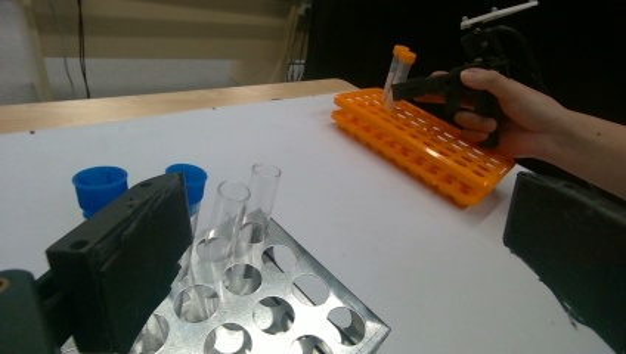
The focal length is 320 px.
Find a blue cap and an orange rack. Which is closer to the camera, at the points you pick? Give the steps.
Blue cap: at (92, 180), depth ≈ 11.5 cm
Orange rack: at (461, 168), depth ≈ 37.4 cm
Compare the depths: 11.5 < 37.4
Closer to the camera: blue cap
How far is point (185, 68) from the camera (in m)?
2.213
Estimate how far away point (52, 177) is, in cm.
27.3
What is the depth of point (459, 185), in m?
0.388
